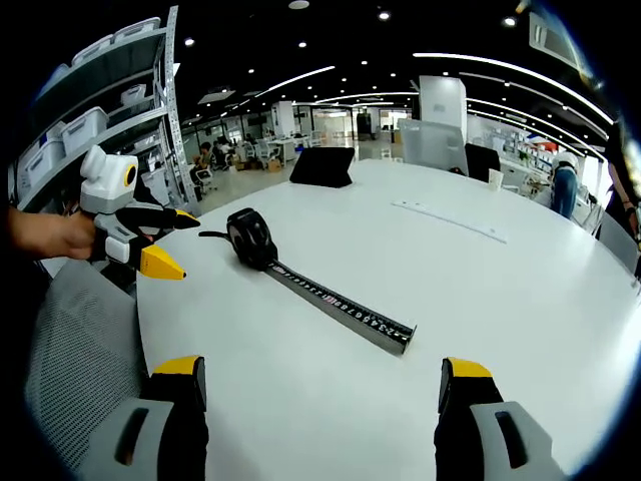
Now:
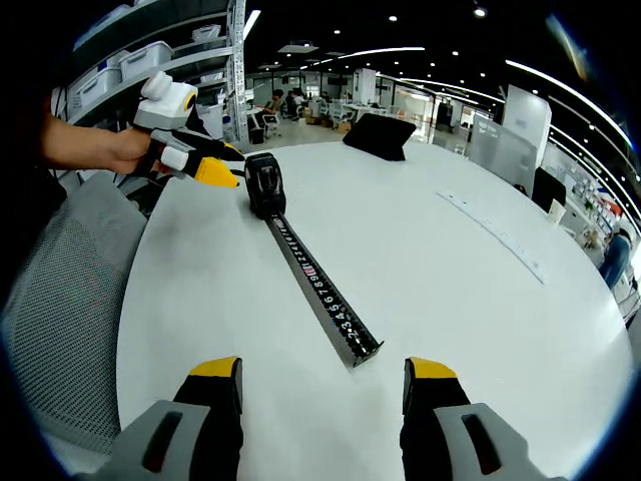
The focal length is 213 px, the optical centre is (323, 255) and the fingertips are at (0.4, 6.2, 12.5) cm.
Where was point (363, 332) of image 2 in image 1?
[396, 326]
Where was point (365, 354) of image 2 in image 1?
[407, 340]
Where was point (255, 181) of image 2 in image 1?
[247, 237]
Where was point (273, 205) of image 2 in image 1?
[268, 255]
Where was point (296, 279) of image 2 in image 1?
[322, 310]
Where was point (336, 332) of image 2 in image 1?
[377, 335]
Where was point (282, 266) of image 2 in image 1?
[302, 303]
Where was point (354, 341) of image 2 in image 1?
[394, 335]
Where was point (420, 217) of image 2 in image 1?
[389, 229]
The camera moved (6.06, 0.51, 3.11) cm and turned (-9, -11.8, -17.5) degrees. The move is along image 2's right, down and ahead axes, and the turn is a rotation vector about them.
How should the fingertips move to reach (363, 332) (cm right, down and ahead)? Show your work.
Same point in image 1: (396, 326)
Lens distortion: small
Without the rotation = (396, 326) rotated by (9, 11.8, 17.5) degrees = (422, 321)
Parallax in x = 422 − 363 = 59 px
Pixels from centre = 422 − 323 = 99 px
Depth = (focal length × move right − pixels from centre × move ahead) / parallax = (213 × 6.06 − 99 × 3.11) / 59 = (1290.78 − 307.89) / 59 = 982.89 / 59 = 16.7 cm
Right of the camera ≈ 3.3 cm
Down from the camera ≈ 6.3 cm
Offset = (right, down, depth) − fingertips = (3.3, 6.3, 16.7) − (0.4, 6.2, 12.5) = (2.9, 0.1, 4.2) cm
Between the fingers? no
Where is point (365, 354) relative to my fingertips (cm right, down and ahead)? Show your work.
Same point in image 1: (407, 340)
Lens distortion: noticeable, but triangulation still works here
Without the rotation = (407, 340) rotated by (9, 11.8, 17.5) degrees = (428, 338)
Parallax in x = 428 − 365 = 63 px
Pixels from centre = 428 − 323 = 105 px
Depth = (focal length × move right − pixels from centre × move ahead) / parallax = (213 × 6.06 − 105 × 3.11) / 63 = (1290.78 − 326.55) / 63 = 964.23 / 63 = 15.3 cm
Right of the camera ≈ 3.3 cm
Down from the camera ≈ 7.8 cm
Offset = (right, down, depth) − fingertips = (3.3, 7.8, 15.3) − (0.4, 6.2, 12.5) = (2.9, 1.6, 2.8) cm
Between the fingers? no
